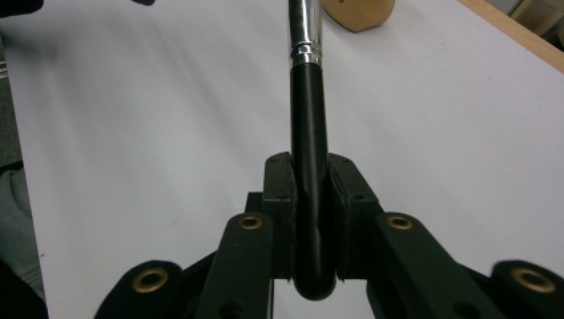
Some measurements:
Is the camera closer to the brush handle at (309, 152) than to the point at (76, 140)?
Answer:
yes
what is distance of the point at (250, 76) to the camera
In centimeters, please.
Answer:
26.2 centimeters
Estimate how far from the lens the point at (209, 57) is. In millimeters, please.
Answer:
269 millimeters
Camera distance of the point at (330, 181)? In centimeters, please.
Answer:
8.2 centimeters
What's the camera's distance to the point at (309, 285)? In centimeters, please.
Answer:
7.9 centimeters
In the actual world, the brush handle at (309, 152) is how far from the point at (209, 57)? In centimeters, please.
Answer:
22.1 centimeters
